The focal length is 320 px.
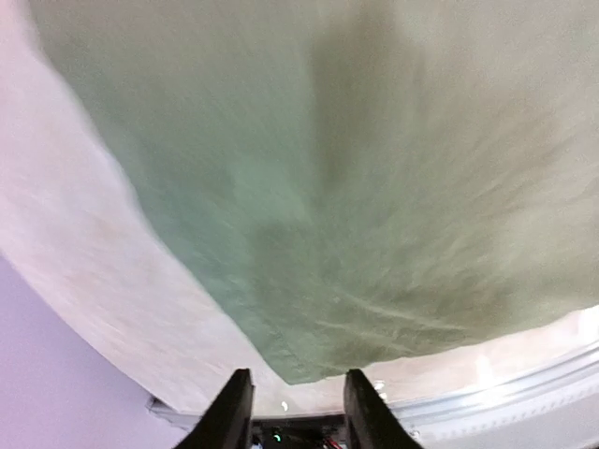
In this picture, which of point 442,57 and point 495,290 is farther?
point 495,290

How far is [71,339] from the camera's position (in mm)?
288

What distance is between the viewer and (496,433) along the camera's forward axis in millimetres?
259

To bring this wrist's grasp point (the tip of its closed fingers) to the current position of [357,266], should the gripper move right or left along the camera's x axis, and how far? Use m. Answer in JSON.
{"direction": "right", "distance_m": 0.029}

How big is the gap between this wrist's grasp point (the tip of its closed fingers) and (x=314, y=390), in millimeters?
166

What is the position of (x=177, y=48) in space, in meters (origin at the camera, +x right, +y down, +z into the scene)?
(-0.048, -0.069, 0.110)

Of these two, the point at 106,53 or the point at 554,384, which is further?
the point at 554,384

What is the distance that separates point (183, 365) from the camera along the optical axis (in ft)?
0.826

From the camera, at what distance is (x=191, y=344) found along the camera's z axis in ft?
0.744

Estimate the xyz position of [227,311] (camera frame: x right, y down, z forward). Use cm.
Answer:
(-4.4, 5.8, 19.3)

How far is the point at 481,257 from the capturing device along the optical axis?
139 millimetres

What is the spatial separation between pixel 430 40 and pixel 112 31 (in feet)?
0.430

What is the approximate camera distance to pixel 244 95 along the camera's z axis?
4.64 inches

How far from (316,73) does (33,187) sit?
0.661ft

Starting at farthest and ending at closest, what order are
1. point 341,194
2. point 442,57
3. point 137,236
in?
point 137,236 > point 341,194 > point 442,57

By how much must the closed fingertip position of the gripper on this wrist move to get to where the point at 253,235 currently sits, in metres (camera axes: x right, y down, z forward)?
(-0.022, -0.045, 0.063)

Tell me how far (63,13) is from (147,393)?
0.452m

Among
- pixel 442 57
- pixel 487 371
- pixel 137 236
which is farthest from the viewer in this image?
pixel 487 371

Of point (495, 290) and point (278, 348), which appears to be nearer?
point (495, 290)

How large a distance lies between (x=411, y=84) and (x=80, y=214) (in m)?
0.198

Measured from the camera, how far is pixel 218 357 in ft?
0.754

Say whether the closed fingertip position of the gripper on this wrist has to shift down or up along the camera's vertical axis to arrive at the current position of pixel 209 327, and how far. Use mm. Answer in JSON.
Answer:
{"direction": "down", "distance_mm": 23}

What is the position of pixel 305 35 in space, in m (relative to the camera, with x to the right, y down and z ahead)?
(0.003, -0.066, 0.102)

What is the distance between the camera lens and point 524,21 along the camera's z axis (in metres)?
0.080

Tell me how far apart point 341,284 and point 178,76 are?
12.7cm

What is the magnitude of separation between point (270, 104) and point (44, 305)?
329mm

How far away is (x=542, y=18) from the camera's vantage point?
0.077 m
